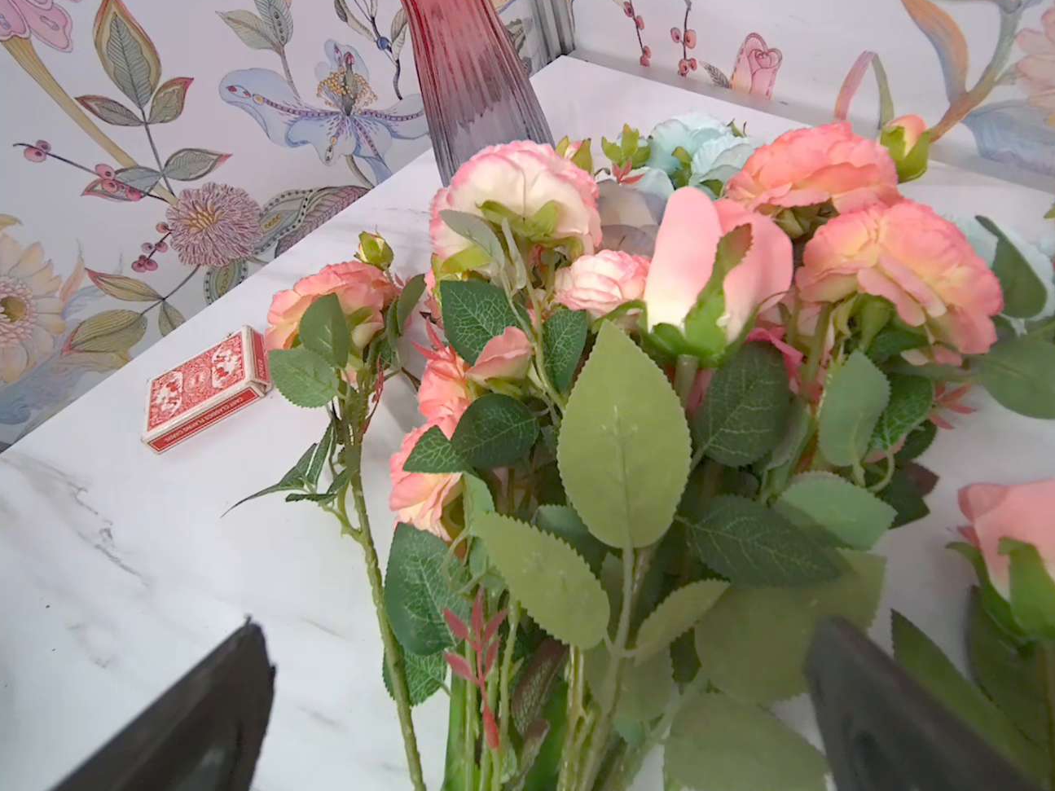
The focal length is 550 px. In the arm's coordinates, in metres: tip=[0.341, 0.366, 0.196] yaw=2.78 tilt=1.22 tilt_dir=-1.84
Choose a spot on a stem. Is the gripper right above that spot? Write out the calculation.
Stem: pixel (670, 786)
Spot straight below the gripper: (631, 779)
Gap right in the image ≈ 0.012 m
Gap up in the image ≈ -0.001 m
Image right, in the arm's axes = (cos(yaw), sin(yaw)) = (cos(2.78), sin(2.78)) = (-0.935, 0.354)
Image up, in the arm's axes = (-sin(yaw), cos(yaw)) = (-0.354, -0.935)
Move = gap right * image right + gap up * image up = 0.012 * (-0.935, 0.354) + (-0.001) * (-0.354, -0.935) = (-0.011, 0.005) m
Goal = tip + move = (0.341, 0.366) + (-0.011, 0.005) = (0.330, 0.371) m
Length of the move = sqrt((-0.011)^2 + 0.005^2) = 0.012 m
Lined up (within 0.02 m)? 0.012 < 0.02, so yes
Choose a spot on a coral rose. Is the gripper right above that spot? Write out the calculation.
Coral rose: pixel (817, 164)
Spot straight below the gripper: (631, 779)
Gap right in the image ≈ 0.112 m
Gap up in the image ≈ 0.191 m
Image right, in the arm's axes = (cos(yaw), sin(yaw)) = (cos(2.78), sin(2.78)) = (-0.935, 0.354)
Image up, in the arm's axes = (-sin(yaw), cos(yaw)) = (-0.354, -0.935)
Move = gap right * image right + gap up * image up = 0.112 * (-0.935, 0.354) + 0.191 * (-0.354, -0.935) = (-0.172, -0.139) m
Goal = tip + move = (0.341, 0.366) + (-0.172, -0.139) = (0.169, 0.227) m
Length of the move = sqrt((-0.172)^2 + (-0.139)^2) = 0.221 m
Lined up (within 0.02 m)? 0.221 >= 0.02, so no
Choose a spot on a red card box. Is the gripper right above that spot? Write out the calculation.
Red card box: pixel (198, 392)
Spot straight below the gripper: (631, 779)
Gap right in the image ≈ -0.311 m
Gap up in the image ≈ 0.238 m
Image right, in the arm's axes = (cos(yaw), sin(yaw)) = (cos(2.78), sin(2.78)) = (-0.935, 0.354)
Image up, in the arm's axes = (-sin(yaw), cos(yaw)) = (-0.354, -0.935)
Move = gap right * image right + gap up * image up = -0.311 * (-0.935, 0.354) + 0.238 * (-0.354, -0.935) = (0.207, -0.333) m
Goal = tip + move = (0.341, 0.366) + (0.207, -0.333) = (0.548, 0.033) m
Length of the move = sqrt(0.207^2 + (-0.333)^2) = 0.392 m
Lined up (within 0.02 m)? 0.392 >= 0.02, so no
